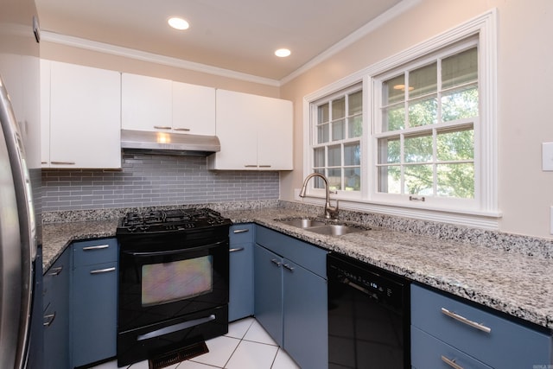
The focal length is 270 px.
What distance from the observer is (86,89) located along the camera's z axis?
2023 millimetres

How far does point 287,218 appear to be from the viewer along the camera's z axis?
240 centimetres

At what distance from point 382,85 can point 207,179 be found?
6.20 feet

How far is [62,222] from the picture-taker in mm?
2193

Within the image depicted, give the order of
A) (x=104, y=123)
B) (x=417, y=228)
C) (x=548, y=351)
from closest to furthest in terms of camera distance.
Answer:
(x=548, y=351) < (x=417, y=228) < (x=104, y=123)

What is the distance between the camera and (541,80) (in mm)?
1205

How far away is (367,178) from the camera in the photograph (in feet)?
6.91

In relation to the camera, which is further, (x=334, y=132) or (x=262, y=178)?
(x=262, y=178)

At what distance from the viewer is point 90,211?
7.57ft

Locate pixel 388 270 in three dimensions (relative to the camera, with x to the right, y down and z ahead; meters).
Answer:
(0.48, 0.37, 1.15)

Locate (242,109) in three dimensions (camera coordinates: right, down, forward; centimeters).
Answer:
(-34, -76, 268)

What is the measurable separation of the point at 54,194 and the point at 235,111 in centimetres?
169

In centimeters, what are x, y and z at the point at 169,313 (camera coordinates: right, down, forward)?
(-79, 95, 196)

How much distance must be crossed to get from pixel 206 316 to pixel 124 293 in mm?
632

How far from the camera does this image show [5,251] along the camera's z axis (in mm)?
477

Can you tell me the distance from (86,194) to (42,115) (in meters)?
0.72

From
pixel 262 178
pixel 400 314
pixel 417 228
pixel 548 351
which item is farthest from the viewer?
pixel 262 178

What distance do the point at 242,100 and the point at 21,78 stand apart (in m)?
2.18

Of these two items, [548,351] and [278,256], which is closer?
[548,351]

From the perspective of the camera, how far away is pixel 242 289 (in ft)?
7.61

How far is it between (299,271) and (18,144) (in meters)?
1.52

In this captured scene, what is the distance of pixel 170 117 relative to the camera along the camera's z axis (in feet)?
7.66
